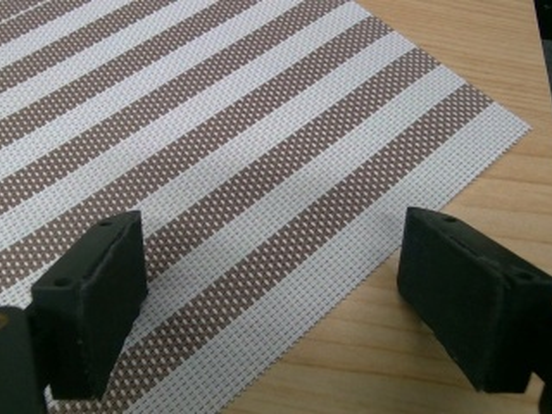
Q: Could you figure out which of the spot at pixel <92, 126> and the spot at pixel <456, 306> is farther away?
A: the spot at pixel <92, 126>
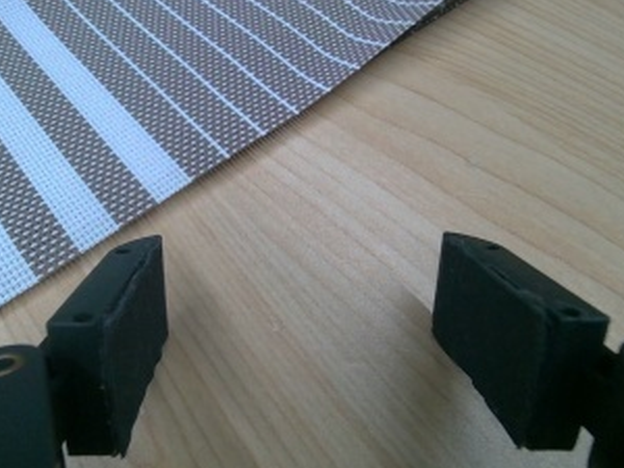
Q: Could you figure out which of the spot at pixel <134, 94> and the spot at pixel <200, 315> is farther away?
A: the spot at pixel <134, 94>
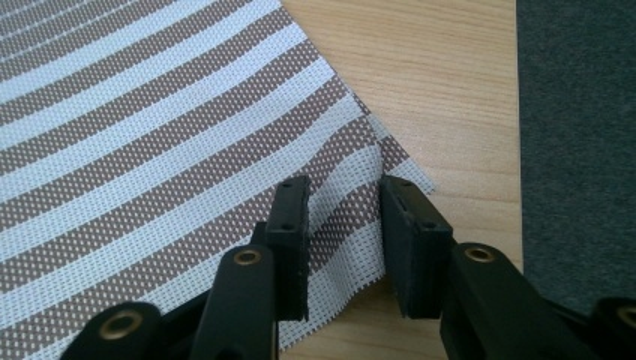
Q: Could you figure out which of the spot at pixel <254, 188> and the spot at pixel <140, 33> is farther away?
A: the spot at pixel <140, 33>
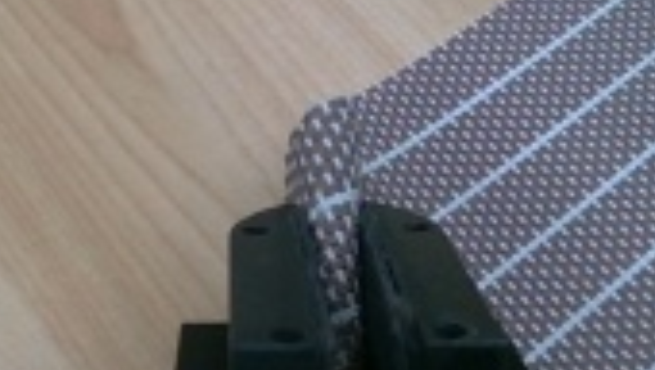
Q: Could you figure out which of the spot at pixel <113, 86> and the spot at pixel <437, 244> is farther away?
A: the spot at pixel <113, 86>
